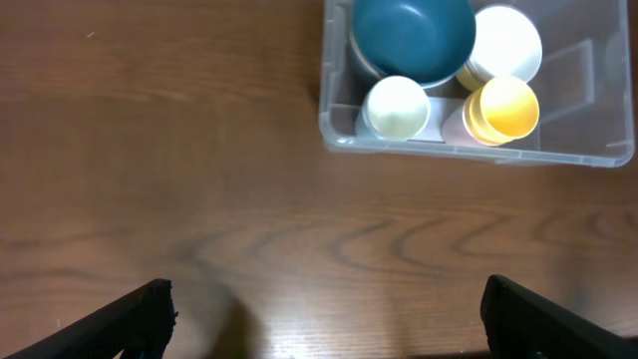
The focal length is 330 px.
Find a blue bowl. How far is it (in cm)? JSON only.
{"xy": [413, 35], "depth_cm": 47.0}
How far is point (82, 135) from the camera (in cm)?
44.2
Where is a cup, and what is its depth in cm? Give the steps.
Position in the image: (393, 118)
Opposite edges: (362, 108), (430, 108)
Span in pixels = 430 - 362 = 68 px
Physical span ~ 8.3 cm
Depth = focal length * physical span / span in pixels = 330 * 8.3 / 68 = 40.3 cm
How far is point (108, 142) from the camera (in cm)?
44.5
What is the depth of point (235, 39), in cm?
48.1
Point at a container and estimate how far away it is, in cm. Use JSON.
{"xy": [581, 136], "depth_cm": 44.8}
